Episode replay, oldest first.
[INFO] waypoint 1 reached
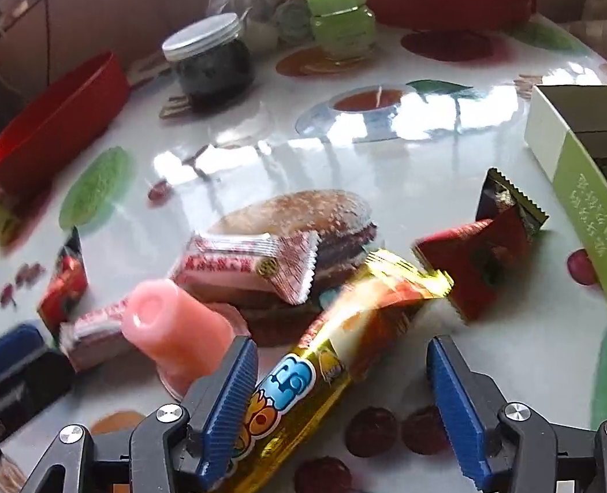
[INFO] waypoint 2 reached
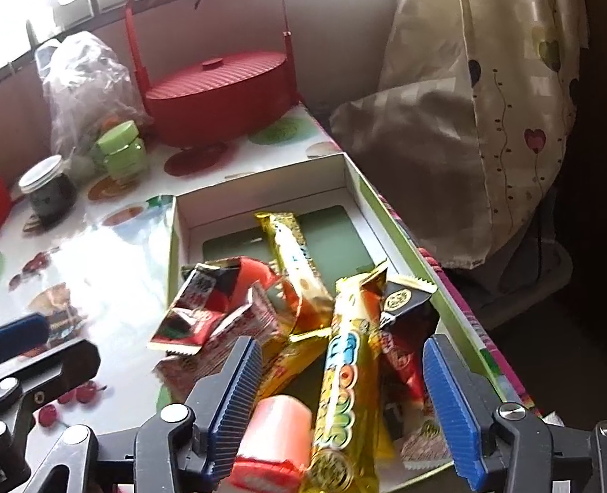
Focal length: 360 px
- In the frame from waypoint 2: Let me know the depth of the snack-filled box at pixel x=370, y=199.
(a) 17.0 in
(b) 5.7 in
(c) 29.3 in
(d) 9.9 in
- d
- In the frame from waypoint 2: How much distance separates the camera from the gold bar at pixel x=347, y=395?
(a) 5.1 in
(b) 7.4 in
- a
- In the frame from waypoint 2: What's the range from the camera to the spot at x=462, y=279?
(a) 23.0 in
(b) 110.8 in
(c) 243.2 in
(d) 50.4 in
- a
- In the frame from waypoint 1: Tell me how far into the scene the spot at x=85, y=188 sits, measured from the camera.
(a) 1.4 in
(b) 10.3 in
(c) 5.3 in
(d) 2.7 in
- b
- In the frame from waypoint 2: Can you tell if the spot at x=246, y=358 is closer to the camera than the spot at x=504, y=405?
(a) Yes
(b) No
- b
